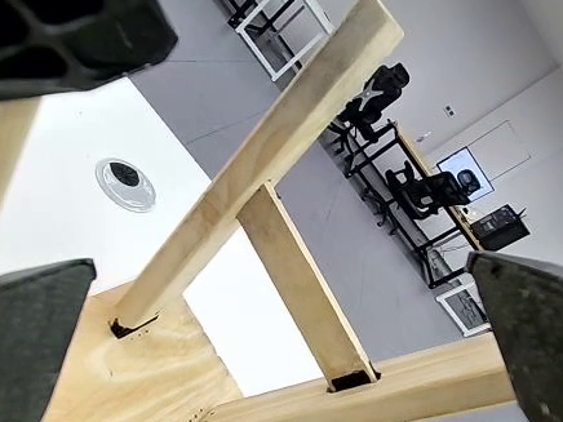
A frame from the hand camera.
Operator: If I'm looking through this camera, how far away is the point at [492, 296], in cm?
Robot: approx. 8 cm
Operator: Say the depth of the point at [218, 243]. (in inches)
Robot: approx. 9 in
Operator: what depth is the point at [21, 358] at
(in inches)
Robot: approx. 3 in
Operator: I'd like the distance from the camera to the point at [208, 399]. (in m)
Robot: approx. 0.28 m
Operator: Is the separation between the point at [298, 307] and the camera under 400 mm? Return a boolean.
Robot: true
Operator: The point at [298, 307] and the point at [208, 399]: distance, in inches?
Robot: approx. 5 in
